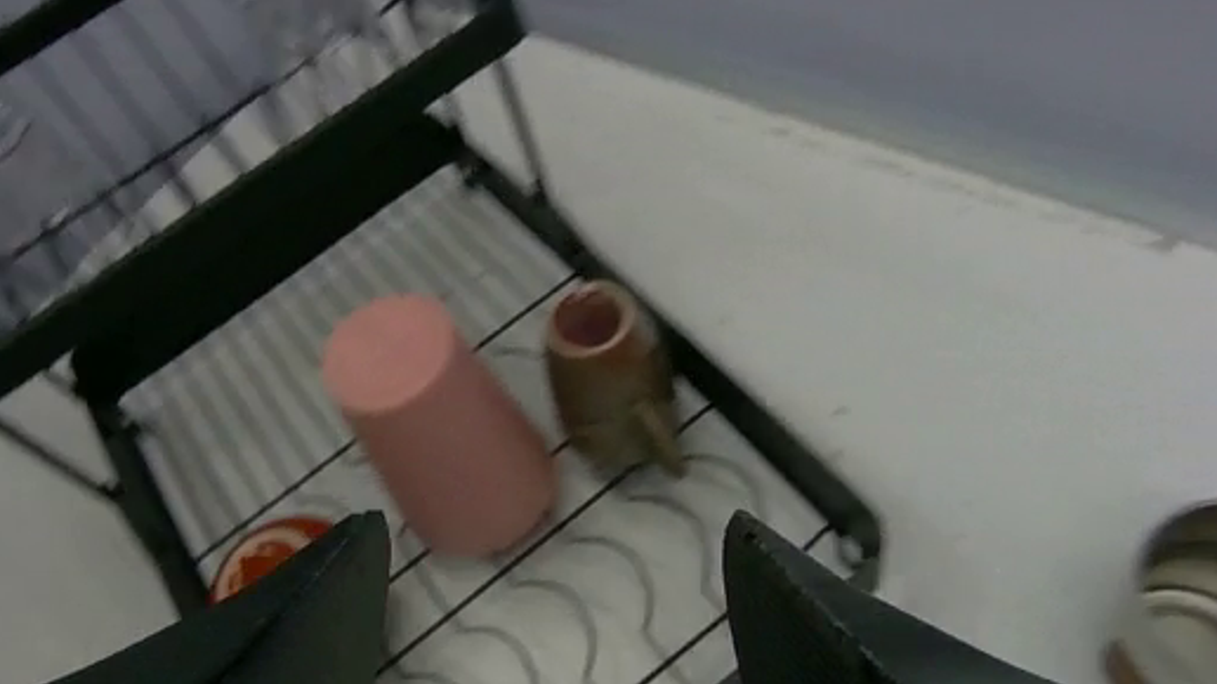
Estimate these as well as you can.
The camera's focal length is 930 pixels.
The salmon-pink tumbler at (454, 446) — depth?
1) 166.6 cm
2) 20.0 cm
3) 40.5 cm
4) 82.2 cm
3)
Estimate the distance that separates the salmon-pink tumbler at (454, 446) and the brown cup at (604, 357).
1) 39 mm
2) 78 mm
2)
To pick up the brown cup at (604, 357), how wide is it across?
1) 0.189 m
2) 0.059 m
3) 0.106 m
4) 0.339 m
2)
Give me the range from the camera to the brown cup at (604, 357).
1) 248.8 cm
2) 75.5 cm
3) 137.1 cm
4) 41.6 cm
4)
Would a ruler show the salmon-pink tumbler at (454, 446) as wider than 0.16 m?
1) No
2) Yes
1)
